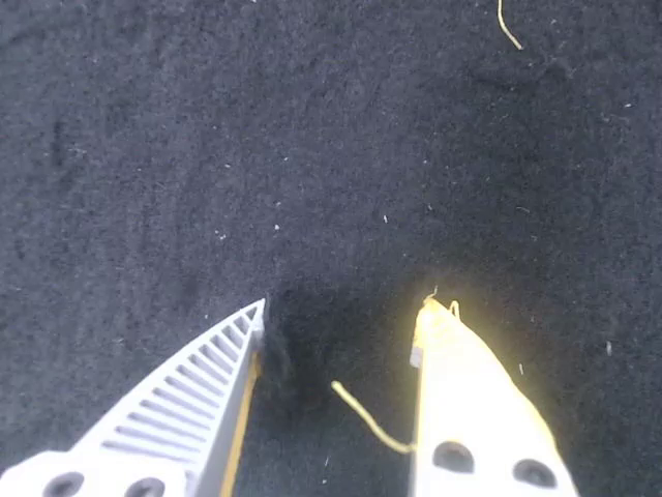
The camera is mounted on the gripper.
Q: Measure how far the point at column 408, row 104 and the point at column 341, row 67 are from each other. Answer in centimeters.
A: 2.3
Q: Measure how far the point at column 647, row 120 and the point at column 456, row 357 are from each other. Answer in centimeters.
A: 11.0
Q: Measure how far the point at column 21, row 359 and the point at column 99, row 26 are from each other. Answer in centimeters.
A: 9.8
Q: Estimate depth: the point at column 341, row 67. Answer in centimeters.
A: 14.3
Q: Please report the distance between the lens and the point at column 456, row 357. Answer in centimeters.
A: 10.1
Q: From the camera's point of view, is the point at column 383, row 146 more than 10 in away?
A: No.
